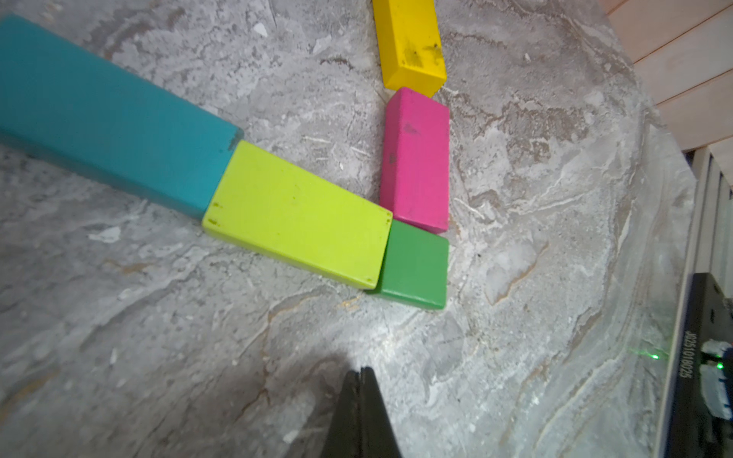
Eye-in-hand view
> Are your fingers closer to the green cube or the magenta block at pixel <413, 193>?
the green cube
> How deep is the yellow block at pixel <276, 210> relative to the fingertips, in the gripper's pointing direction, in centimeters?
roughly 1.5 cm
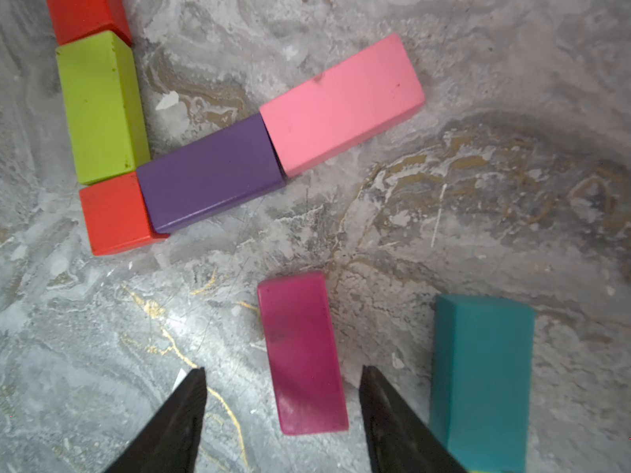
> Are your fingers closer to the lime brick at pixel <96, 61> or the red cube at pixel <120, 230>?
the red cube
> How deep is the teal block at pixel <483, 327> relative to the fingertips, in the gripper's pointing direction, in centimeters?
roughly 1.2 cm
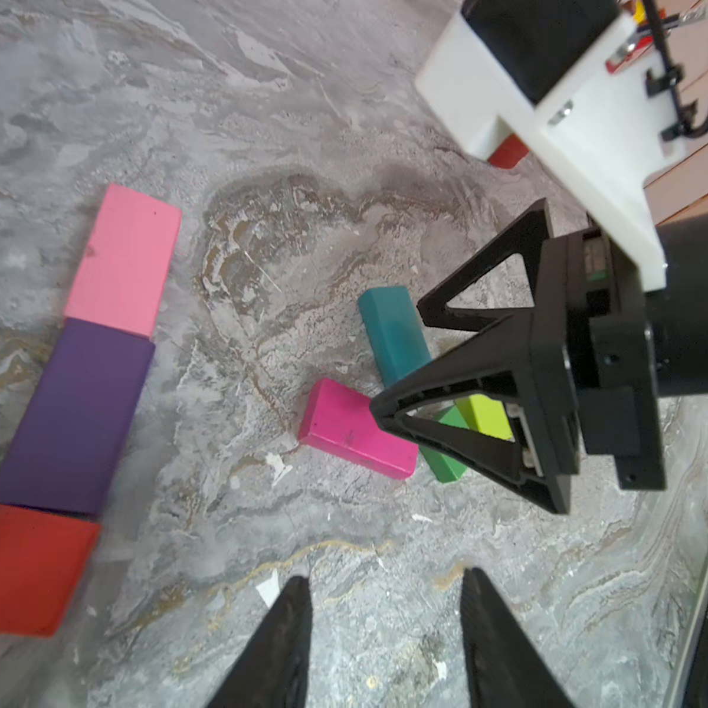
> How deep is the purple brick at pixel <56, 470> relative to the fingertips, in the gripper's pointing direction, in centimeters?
roughly 3.6 cm
